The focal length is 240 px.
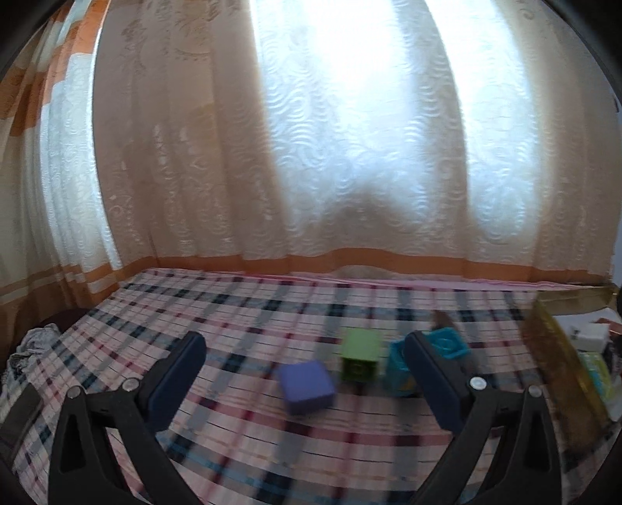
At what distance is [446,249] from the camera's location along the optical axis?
0.302 m

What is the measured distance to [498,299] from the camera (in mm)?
251

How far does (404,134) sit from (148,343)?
0.421 meters

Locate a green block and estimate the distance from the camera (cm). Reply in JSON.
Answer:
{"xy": [360, 356], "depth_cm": 17.9}

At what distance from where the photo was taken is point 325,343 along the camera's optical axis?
239 millimetres

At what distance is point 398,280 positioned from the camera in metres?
0.328

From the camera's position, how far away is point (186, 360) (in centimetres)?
8.3

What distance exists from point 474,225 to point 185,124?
47.5 centimetres

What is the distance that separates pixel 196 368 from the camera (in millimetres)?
91

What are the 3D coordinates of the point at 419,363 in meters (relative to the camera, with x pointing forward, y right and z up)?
(0.088, 0.050, -0.042)

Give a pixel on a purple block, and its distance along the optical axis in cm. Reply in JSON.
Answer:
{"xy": [306, 386], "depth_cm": 16.7}

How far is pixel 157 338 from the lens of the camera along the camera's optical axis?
10.03 inches

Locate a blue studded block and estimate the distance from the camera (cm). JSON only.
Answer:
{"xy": [427, 363], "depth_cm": 8.1}

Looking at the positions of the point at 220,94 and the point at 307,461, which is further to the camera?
the point at 220,94

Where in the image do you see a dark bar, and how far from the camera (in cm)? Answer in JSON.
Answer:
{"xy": [443, 320], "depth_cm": 21.7}

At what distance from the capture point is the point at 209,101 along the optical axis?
28.0 centimetres

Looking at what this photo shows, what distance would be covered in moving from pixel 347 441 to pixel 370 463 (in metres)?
0.026

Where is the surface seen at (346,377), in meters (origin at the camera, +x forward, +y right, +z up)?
(0.190, 0.037, -0.097)

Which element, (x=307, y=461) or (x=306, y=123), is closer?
(x=307, y=461)

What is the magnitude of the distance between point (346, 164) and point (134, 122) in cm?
41.1

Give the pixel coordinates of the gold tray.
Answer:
(560, 373)

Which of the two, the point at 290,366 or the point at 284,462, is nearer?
the point at 284,462
